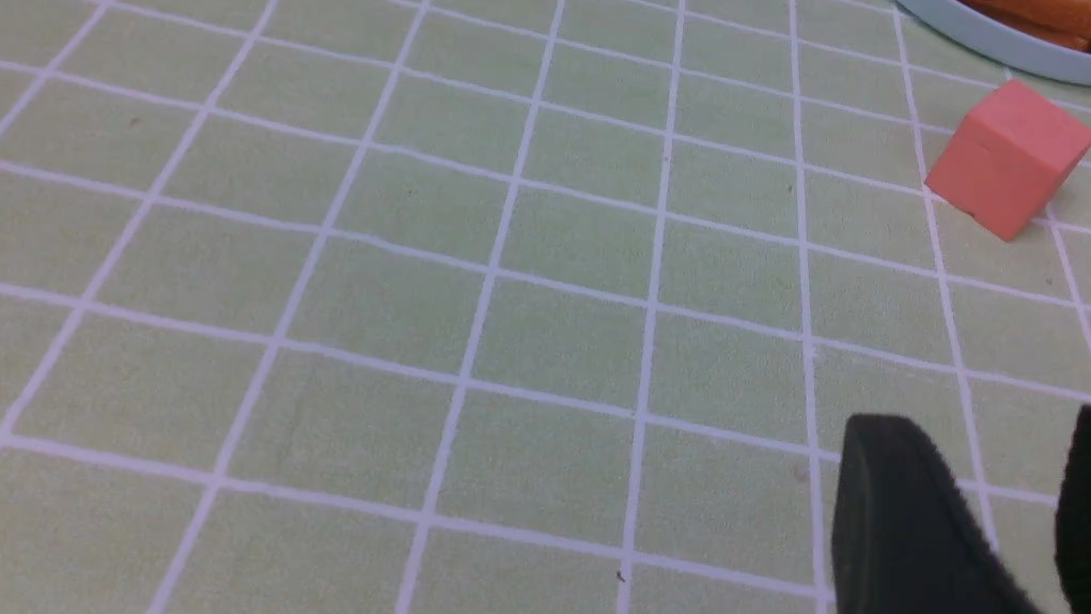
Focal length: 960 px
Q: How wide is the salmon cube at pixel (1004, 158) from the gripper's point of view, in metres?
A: 0.037 metres or so.
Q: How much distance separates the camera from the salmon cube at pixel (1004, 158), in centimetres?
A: It's roughly 31.0 centimetres from the lens.
